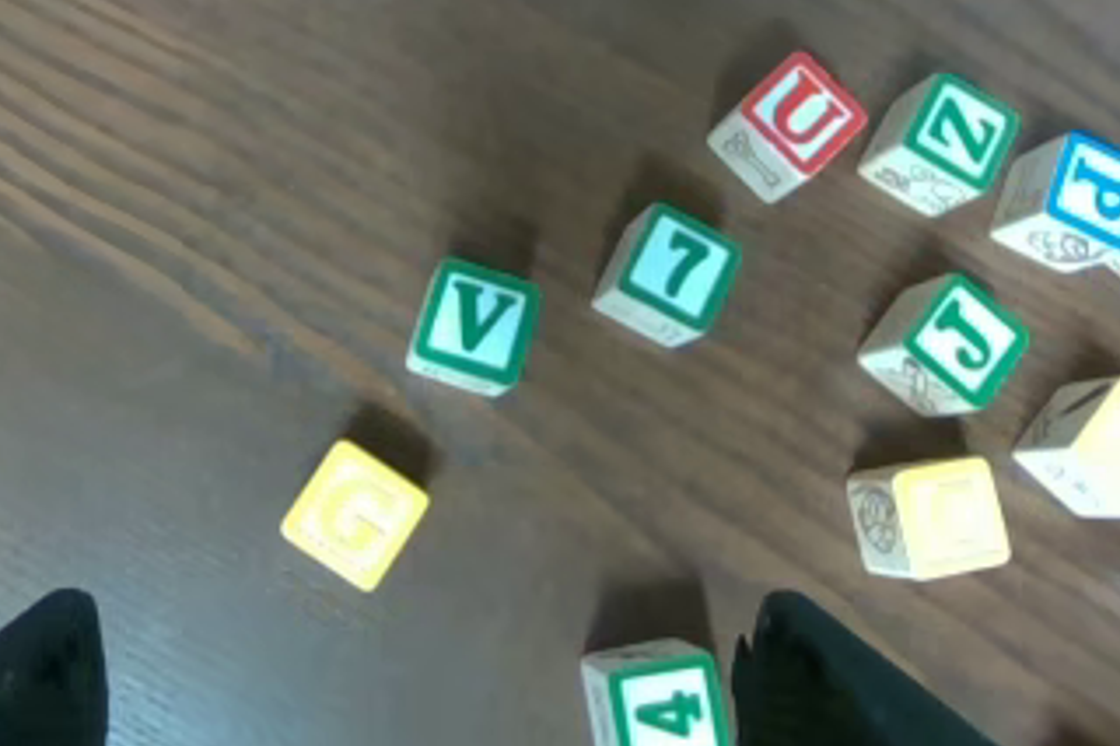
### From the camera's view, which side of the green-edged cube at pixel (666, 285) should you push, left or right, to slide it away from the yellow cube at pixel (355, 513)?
left

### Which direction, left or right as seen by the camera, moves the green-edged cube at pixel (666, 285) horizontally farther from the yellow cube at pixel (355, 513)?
right

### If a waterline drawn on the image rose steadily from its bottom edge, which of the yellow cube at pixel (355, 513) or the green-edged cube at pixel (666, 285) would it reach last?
the green-edged cube

